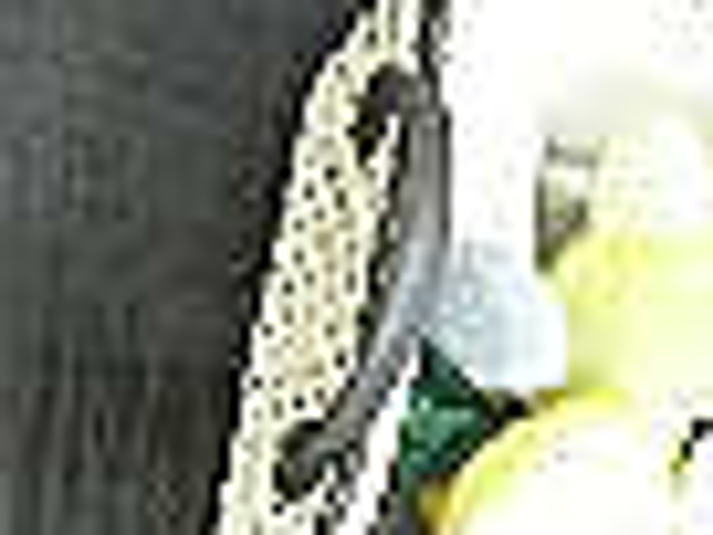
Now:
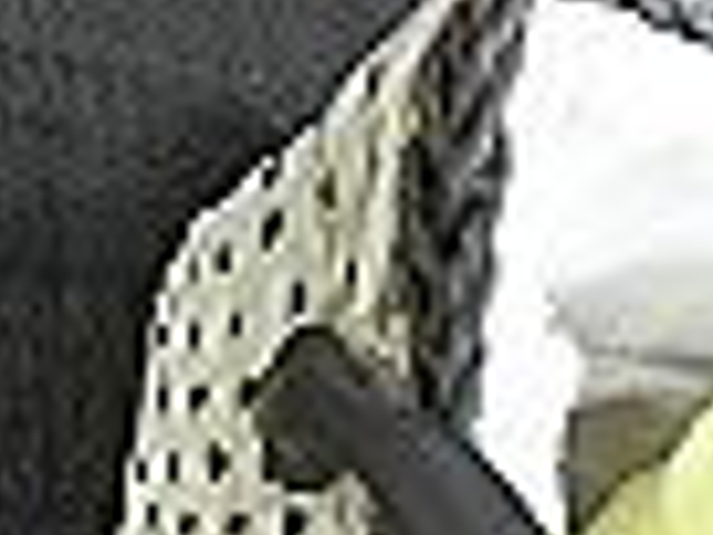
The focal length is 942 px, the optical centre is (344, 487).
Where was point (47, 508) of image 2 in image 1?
[244, 248]
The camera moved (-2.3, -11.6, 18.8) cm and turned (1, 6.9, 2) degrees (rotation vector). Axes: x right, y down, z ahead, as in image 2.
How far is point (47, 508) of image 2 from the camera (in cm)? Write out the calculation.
Same point in image 1: (244, 248)
Lens distortion: small
Without the rotation = (244, 248) rotated by (-1, -6.9, -2) degrees = (120, 266)
Shift in y = 266 - 508 = -242 px
Pixels from centre = 266 - 487 = -221 px
Depth = (focal length · move down - pixels from centre · move ahead) / shift = (942 · (-11.6) - (-221) · 18.8) / (-242) = (-10927.2 - (-4154.8)) / (-242) = -6772.4 / (-242) = 28.0 cm
